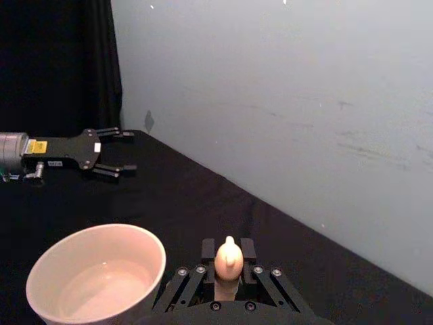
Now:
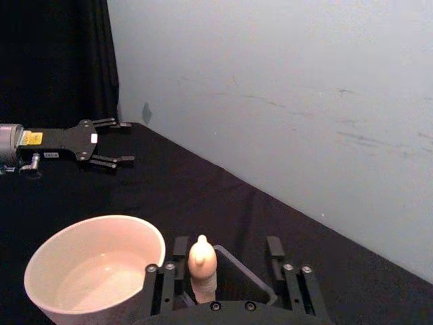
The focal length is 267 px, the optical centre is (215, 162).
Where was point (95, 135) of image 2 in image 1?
[99, 144]
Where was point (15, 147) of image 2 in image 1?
[20, 155]
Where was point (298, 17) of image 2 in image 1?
[299, 31]
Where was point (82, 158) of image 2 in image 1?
[85, 167]
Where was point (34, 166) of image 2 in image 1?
[38, 175]
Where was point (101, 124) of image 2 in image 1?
[105, 134]
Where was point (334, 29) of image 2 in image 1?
[334, 43]
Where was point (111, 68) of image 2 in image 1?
[115, 76]
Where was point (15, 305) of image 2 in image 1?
[15, 313]
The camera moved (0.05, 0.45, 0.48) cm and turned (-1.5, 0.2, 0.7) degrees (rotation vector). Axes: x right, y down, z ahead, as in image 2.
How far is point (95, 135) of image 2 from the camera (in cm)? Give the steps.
Match in image 1: (99, 144)
Lens distortion: small
Without the rotation = (99, 144) rotated by (1.5, -0.2, -0.7) degrees = (97, 138)
Disparity in y = 138 − 135 = 3 px, too small to triangulate
Estimated depth ≈ 39.8 cm
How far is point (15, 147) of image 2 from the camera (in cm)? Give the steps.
Match in image 1: (20, 155)
Lens distortion: small
Without the rotation = (20, 155) rotated by (1.5, -0.2, -0.7) degrees = (18, 150)
Disparity in x = 18 − 15 = 3 px, too small to triangulate
Estimated depth ≈ 34.6 cm
